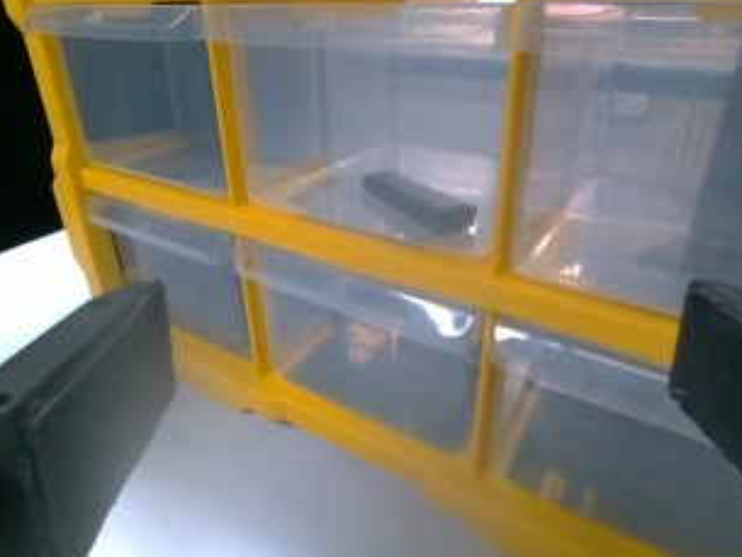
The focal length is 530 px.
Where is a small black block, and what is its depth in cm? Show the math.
Location: (419, 200)
Edges: (362, 177), (469, 225)
Size in the image = √((469 − 362)² + (225 − 177)²) = 117 px
True size ≈ 4.3 cm
Distance from the camera = focal length × true size / size in the image = 530 × 4.3 / 117 = 19.5 cm
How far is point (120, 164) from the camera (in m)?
0.28
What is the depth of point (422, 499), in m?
0.24
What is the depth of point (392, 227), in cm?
19.5
